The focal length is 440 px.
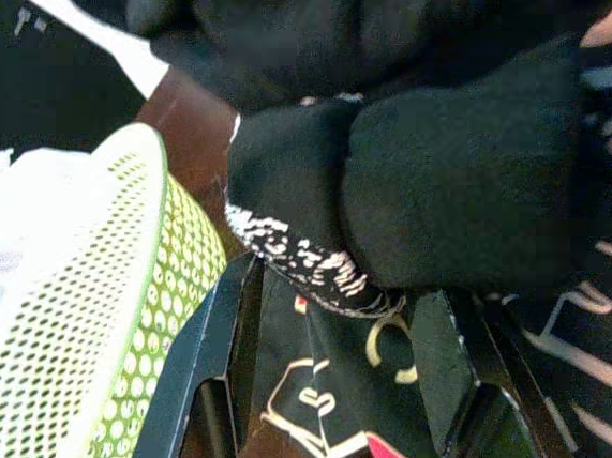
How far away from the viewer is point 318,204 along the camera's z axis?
0.261ft

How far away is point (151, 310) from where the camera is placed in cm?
18.6

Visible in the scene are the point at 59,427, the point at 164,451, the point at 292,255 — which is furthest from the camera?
the point at 59,427

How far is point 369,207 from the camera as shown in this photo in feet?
0.26

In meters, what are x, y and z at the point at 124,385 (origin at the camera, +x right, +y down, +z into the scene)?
(-0.072, 0.062, 0.172)

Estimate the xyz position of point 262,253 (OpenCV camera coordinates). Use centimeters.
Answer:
(-0.9, 0.5, 8.9)

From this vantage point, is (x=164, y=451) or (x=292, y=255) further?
(x=292, y=255)

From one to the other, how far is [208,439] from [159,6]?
10.6 centimetres

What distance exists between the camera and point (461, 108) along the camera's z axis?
0.07 meters

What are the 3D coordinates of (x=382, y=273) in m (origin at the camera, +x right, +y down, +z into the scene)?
(0.014, 0.009, 0.084)

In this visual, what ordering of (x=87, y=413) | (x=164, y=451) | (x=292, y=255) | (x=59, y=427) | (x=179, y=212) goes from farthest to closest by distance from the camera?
(x=59, y=427) → (x=179, y=212) → (x=87, y=413) → (x=292, y=255) → (x=164, y=451)

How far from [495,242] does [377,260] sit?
21 mm

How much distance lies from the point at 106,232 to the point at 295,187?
354 millimetres

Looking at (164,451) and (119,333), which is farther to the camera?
(119,333)

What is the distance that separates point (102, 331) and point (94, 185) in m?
0.13

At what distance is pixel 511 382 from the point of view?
68mm

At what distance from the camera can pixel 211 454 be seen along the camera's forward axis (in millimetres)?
71

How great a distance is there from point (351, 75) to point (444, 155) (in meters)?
0.04

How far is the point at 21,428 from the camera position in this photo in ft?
1.13

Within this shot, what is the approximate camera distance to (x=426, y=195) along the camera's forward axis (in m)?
0.07

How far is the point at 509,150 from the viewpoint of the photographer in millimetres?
66

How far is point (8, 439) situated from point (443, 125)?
410 mm

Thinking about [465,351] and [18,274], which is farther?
[18,274]
